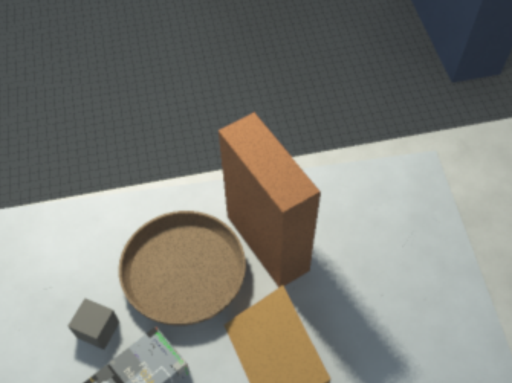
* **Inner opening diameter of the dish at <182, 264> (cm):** 13.3
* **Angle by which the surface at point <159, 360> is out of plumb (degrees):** 90
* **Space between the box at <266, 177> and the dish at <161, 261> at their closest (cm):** 1.0
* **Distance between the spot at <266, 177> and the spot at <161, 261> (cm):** 19.6
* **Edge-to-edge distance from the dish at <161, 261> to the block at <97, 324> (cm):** 1.9
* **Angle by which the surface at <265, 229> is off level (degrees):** 90
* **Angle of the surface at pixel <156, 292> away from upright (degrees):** 90
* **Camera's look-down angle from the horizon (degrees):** 56
